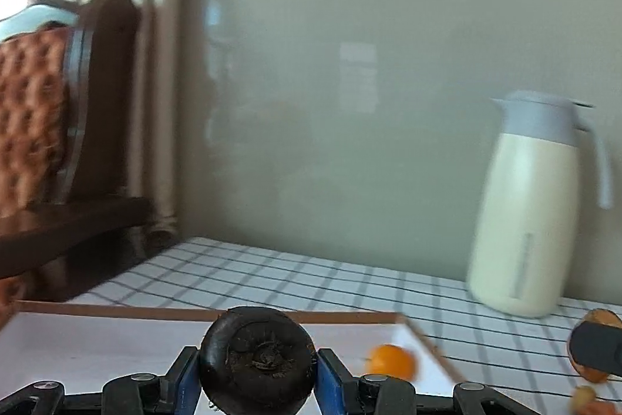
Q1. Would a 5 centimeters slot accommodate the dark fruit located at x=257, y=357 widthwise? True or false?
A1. True

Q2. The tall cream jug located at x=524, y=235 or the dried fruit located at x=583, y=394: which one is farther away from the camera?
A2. tall cream jug

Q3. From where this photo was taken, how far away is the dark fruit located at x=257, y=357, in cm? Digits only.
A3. 13.2

